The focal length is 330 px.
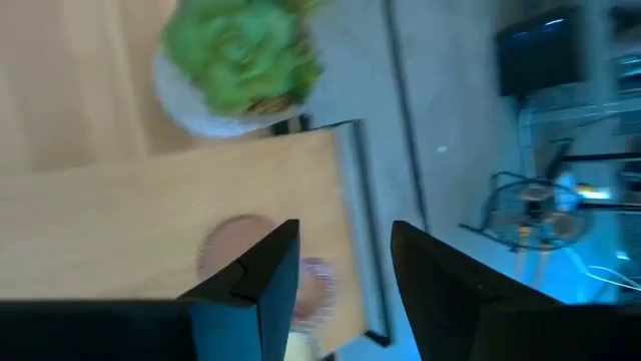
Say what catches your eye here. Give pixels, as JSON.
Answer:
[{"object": "brownish-pink holder", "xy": [232, 250]}]

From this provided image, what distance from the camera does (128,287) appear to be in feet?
0.670

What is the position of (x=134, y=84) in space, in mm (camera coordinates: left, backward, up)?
(192, -335, 99)

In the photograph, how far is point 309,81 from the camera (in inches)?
11.12

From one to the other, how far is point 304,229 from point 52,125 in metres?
0.251

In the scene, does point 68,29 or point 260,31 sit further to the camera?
point 68,29

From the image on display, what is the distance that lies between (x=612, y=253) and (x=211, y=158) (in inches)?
127.20

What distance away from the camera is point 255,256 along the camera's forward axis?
78mm

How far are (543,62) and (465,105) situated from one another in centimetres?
60.7

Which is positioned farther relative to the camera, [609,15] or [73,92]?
[609,15]

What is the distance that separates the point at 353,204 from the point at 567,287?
2994 mm

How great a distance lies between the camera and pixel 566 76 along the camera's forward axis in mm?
2102

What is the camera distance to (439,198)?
6.559 ft

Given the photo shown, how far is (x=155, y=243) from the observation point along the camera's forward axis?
214 millimetres

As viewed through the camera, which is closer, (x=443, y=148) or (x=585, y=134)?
(x=443, y=148)

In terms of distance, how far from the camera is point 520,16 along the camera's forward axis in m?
2.319

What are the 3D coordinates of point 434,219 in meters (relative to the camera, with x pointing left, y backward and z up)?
(-0.690, -1.965, -0.232)

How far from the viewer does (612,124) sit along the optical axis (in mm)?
2171
